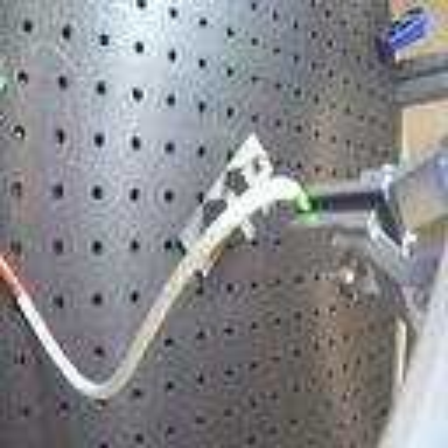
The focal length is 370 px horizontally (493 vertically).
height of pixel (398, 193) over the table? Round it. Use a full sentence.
Pixel (398, 193) is 16cm above the table.
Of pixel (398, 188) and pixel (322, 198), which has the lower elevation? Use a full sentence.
The one that's lower is pixel (322, 198).
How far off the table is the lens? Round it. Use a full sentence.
The lens's height over the table is 22cm.
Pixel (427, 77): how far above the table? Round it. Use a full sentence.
Measured up from the table, pixel (427, 77) is at 4cm.
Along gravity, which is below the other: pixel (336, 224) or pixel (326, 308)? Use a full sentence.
Of pixel (336, 224) and pixel (326, 308), pixel (326, 308) is lower.
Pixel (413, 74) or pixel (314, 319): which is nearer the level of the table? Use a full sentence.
The one that's lower is pixel (314, 319).
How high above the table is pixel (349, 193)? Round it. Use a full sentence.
Relative to the table, the height of pixel (349, 193) is 14cm.
